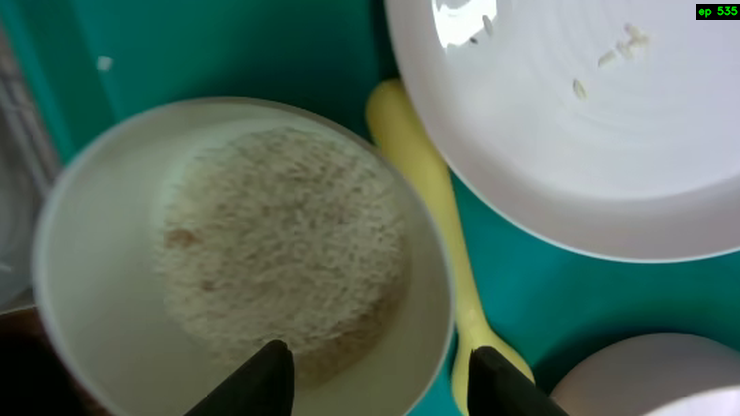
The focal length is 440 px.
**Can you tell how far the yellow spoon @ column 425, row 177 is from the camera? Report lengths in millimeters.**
158

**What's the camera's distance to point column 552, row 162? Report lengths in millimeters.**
161

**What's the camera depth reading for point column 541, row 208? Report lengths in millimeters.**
160

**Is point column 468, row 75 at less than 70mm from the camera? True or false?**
false

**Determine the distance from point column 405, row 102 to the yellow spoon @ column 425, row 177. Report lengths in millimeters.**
27

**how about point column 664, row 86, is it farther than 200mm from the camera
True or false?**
false

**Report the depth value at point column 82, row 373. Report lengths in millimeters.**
138

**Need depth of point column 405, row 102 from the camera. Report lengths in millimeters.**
151

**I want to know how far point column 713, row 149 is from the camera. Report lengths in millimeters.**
158

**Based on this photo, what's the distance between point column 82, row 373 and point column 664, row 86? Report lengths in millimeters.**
216

